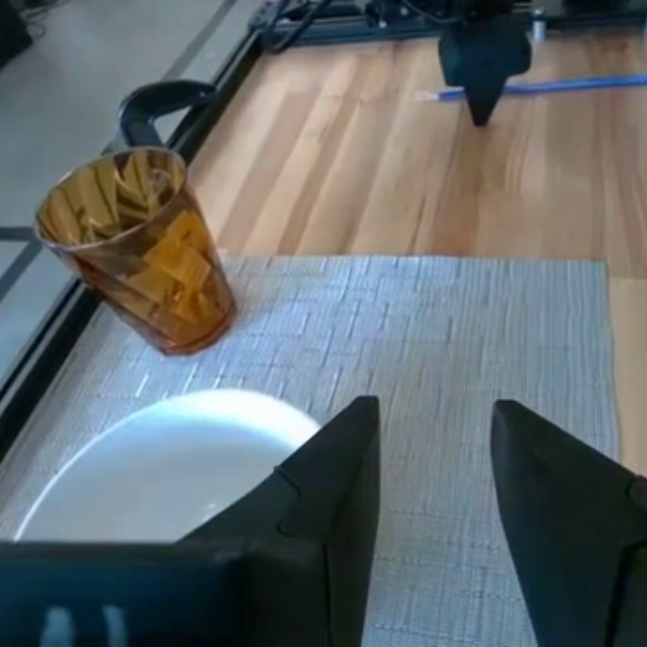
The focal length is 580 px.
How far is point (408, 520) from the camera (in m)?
0.304
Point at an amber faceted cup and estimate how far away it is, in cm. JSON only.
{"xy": [146, 243], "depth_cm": 31.9}
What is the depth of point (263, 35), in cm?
67.5
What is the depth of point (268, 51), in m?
0.685
